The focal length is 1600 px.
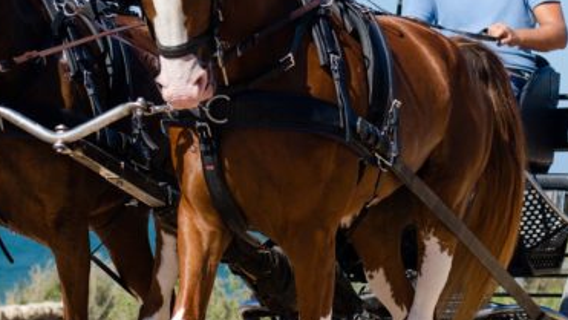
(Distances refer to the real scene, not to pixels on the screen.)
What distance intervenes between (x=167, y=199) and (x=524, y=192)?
80.4 inches

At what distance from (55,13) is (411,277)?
209cm

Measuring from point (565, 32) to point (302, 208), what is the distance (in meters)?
2.89

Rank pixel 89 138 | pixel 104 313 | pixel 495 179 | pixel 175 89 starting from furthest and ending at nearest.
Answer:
pixel 104 313 → pixel 495 179 → pixel 89 138 → pixel 175 89

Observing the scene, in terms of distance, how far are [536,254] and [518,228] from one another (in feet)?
2.77

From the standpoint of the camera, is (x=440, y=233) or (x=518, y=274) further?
(x=518, y=274)

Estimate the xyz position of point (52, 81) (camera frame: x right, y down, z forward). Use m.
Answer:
(-0.97, -0.33, 6.70)

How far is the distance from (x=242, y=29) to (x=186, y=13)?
461 mm

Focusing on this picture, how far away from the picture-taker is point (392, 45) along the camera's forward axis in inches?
271

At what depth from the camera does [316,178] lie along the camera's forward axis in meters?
5.83

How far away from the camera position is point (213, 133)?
567 cm

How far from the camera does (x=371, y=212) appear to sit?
22.8 ft

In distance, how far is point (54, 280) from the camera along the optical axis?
1748 centimetres

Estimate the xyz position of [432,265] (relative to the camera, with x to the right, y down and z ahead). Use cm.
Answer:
(65, 46, 706)

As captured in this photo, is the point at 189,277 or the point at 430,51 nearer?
the point at 189,277

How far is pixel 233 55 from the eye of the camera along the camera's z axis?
18.7ft

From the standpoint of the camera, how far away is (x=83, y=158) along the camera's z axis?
632cm

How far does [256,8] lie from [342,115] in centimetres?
51

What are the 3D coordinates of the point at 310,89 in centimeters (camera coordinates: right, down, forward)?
(10, -26, 593)

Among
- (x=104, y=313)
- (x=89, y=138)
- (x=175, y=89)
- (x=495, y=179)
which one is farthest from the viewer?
(x=104, y=313)

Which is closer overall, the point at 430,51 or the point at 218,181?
the point at 218,181

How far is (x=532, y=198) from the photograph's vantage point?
8490 mm

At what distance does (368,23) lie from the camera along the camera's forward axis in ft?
21.1
